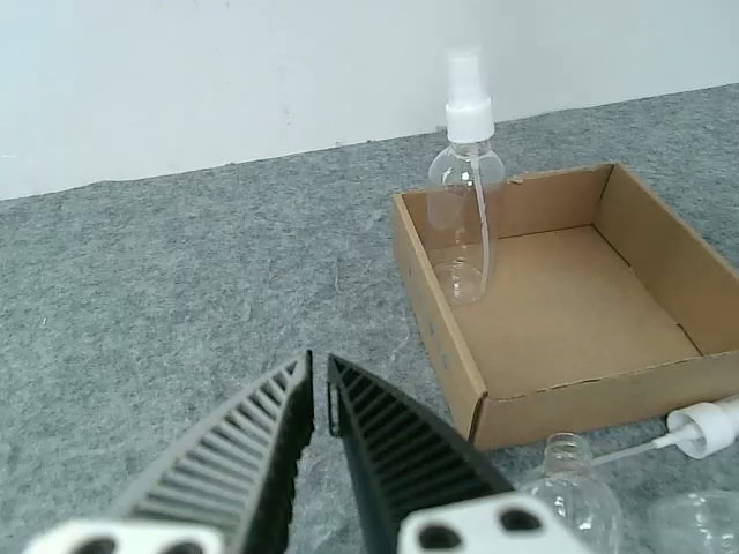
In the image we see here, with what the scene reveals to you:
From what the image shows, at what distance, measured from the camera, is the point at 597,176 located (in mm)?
410

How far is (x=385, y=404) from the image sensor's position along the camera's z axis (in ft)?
0.37

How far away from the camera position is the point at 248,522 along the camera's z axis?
3.16 inches

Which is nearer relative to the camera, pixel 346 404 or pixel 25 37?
pixel 346 404

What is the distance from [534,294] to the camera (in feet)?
1.28

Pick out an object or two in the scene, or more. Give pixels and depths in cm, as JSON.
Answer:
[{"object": "box", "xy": [622, 398], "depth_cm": 28.0}]

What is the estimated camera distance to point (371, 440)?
101 millimetres

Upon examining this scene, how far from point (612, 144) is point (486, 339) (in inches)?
11.98

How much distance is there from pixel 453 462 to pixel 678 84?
70.0 centimetres

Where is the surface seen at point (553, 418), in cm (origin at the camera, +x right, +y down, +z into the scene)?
(10.0, 7.4, 28.1)

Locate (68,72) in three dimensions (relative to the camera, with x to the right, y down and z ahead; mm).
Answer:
(-296, -207, 516)

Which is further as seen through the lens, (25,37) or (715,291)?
(25,37)

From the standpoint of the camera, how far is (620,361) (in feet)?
1.15

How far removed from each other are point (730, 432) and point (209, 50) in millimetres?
537

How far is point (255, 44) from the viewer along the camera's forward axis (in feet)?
1.76

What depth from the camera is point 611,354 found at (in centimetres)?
35.4

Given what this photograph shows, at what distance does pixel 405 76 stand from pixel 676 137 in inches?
11.43
